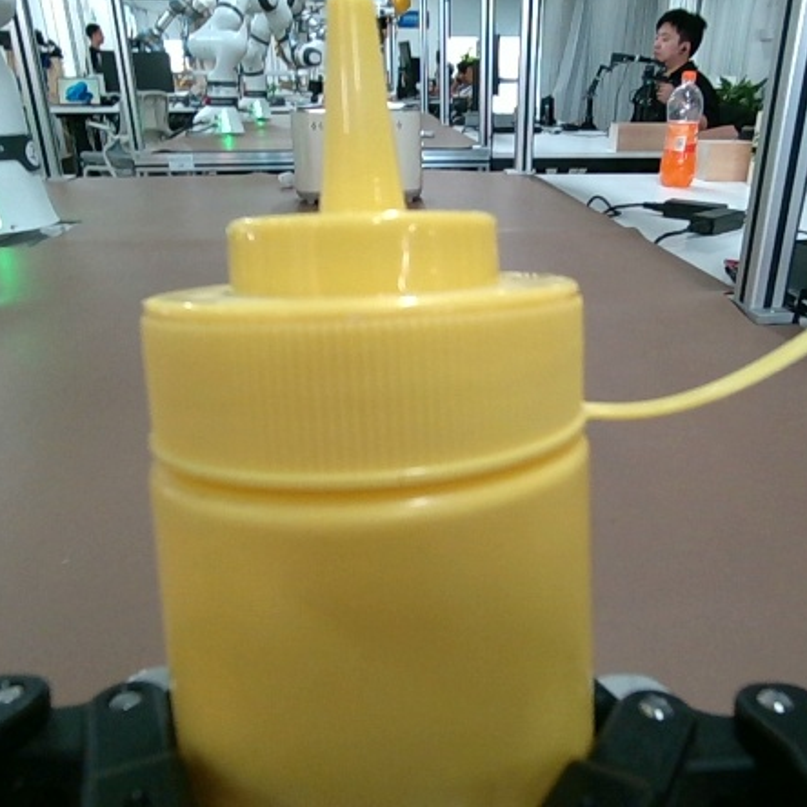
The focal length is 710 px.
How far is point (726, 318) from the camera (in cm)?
74.0
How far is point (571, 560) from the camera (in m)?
0.086
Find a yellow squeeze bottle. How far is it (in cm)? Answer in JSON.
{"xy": [371, 451], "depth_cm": 7.4}
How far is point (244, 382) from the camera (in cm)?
7.3
